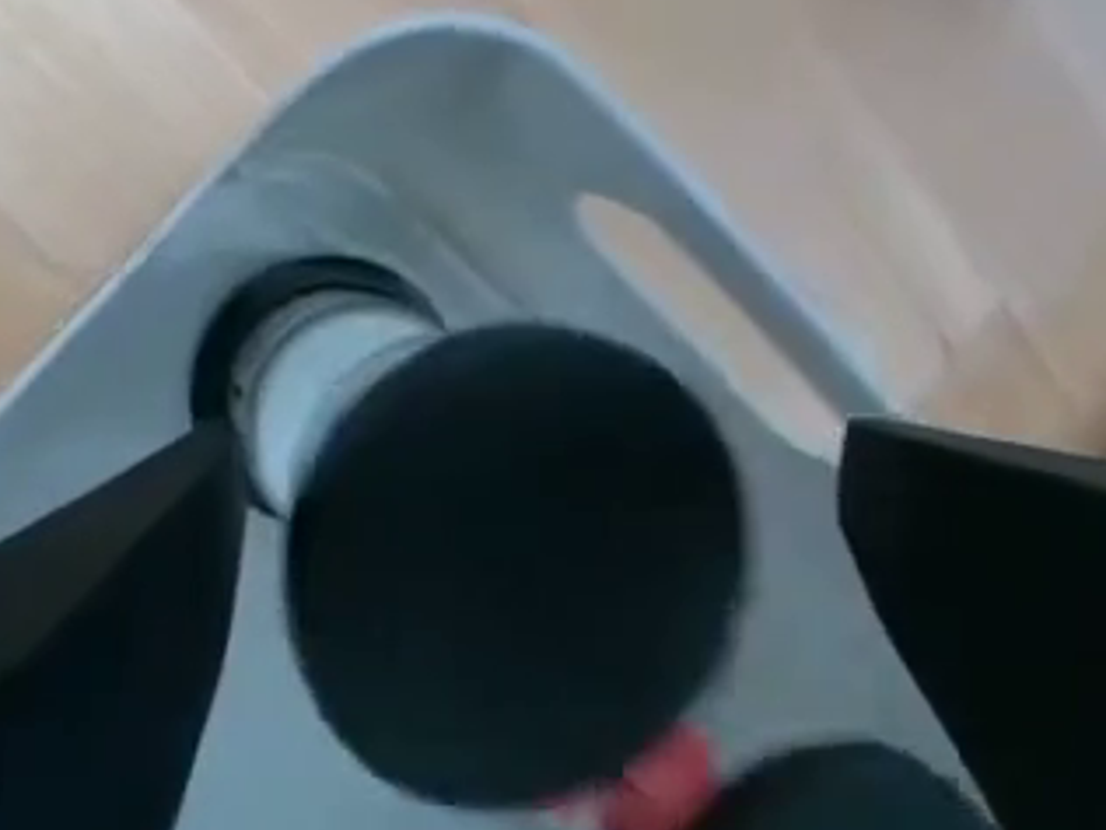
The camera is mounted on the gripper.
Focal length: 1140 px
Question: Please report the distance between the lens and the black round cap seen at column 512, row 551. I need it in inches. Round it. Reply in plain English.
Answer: The range from the camera to the black round cap seen at column 512, row 551 is 4 in.

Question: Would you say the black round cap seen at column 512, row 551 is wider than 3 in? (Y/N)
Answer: N

